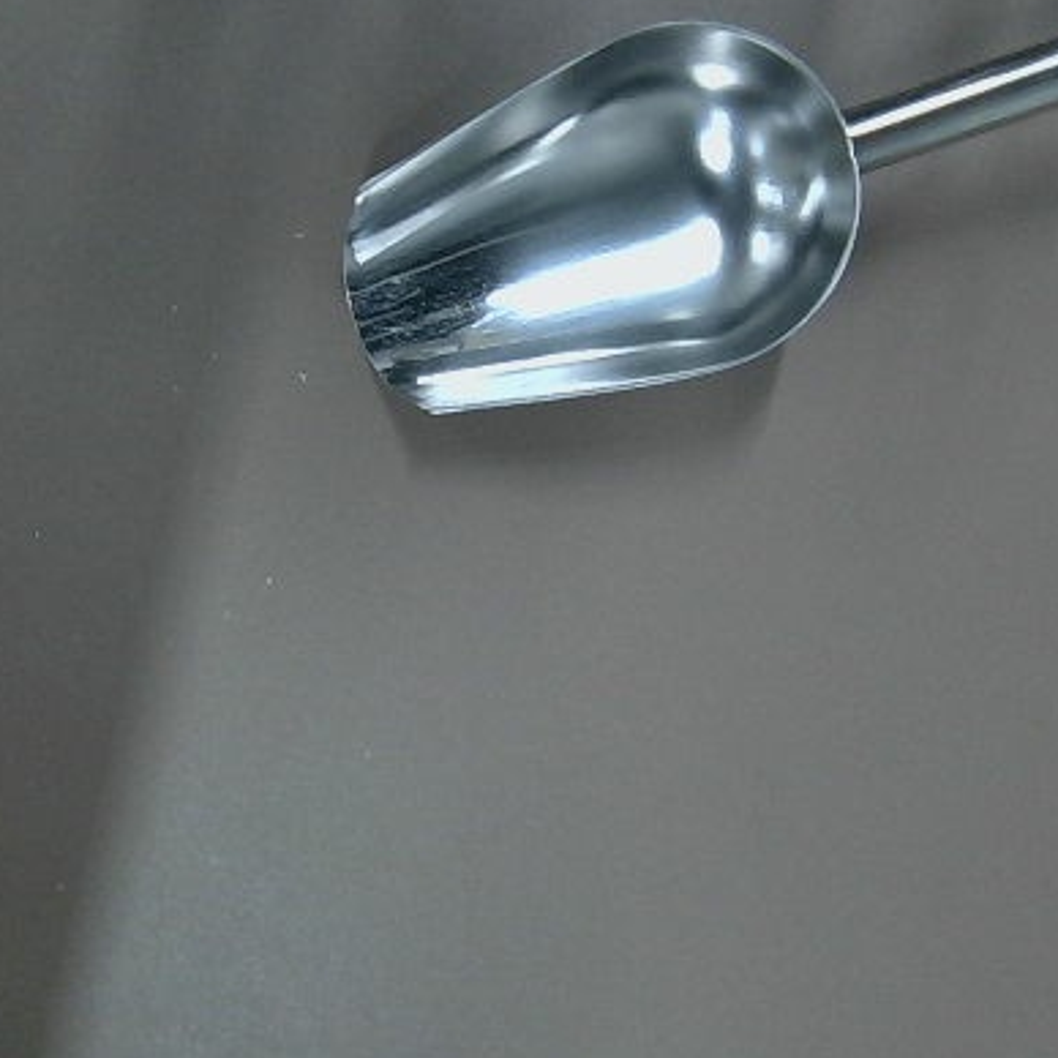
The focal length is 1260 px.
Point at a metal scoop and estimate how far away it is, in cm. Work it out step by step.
Location: (639, 222)
Edge pixels: (689, 23), (825, 296)
Apparent span = sqrt((825 - 689)^2 + (296 - 23)^2) = 305 px
True span ≈ 8.5 cm
Distance = focal length * true span / apparent span = 1260 * 8.5 / 305 = 35.1 cm
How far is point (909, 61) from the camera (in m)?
0.396
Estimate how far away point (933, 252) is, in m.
0.397
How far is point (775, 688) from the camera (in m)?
0.397
